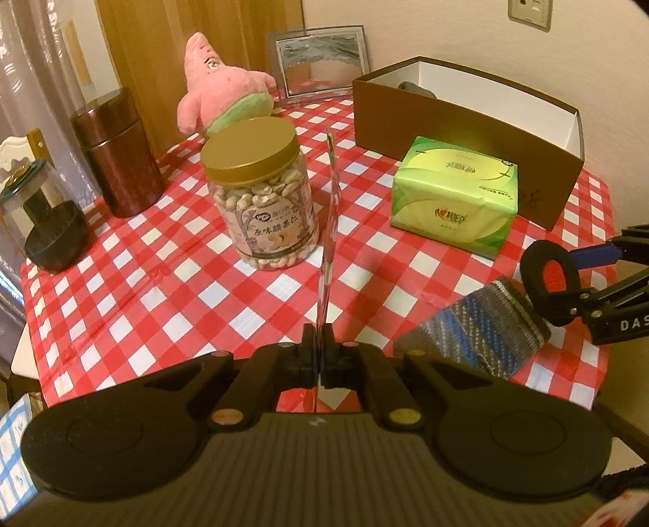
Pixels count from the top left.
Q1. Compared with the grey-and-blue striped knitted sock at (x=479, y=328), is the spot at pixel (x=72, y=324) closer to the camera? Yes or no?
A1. No

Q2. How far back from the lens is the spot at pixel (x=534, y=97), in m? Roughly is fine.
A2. 0.39 metres

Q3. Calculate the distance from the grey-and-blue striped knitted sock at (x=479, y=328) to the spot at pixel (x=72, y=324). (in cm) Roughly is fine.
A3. 46 centimetres

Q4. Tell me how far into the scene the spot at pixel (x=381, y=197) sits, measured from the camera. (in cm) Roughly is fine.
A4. 39 centimetres

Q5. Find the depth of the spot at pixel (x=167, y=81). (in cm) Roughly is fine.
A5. 48 centimetres

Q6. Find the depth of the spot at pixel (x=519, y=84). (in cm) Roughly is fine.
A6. 39 centimetres

